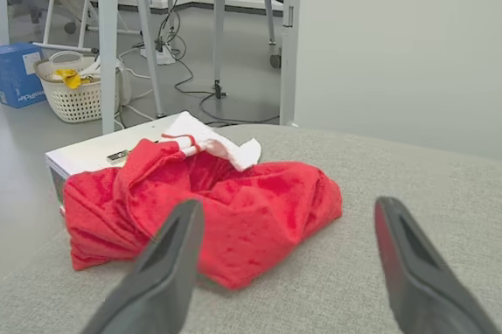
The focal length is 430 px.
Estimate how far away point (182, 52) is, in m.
2.00
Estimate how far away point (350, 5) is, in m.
0.64
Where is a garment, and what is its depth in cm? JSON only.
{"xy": [130, 206], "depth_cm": 26.6}
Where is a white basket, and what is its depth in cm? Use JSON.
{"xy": [76, 103], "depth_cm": 123.9}
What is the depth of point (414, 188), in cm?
37.1
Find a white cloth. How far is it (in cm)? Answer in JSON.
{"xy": [197, 142], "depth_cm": 31.1}
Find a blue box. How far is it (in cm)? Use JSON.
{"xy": [14, 58], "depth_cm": 131.9}
